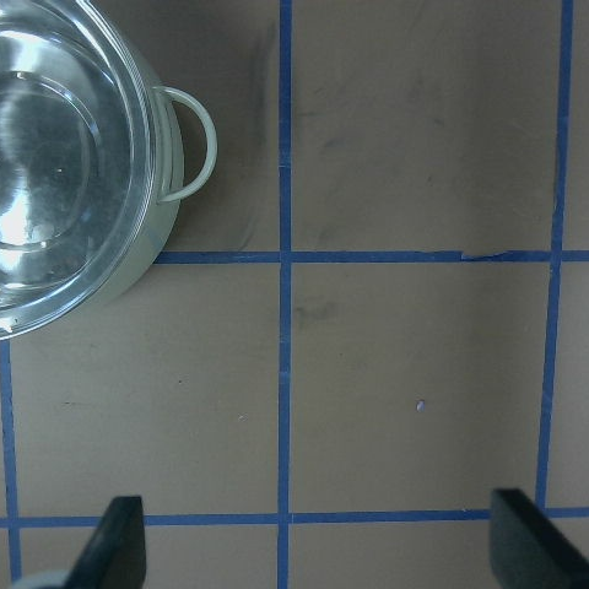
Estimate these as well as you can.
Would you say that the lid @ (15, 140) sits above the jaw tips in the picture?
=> Yes.
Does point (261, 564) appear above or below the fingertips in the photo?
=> In the photo, point (261, 564) is below the fingertips.
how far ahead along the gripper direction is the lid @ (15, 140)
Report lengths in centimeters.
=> 23.1 centimeters ahead.
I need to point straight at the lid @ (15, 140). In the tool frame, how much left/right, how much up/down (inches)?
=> Move 7.2 inches left and 5.5 inches up.
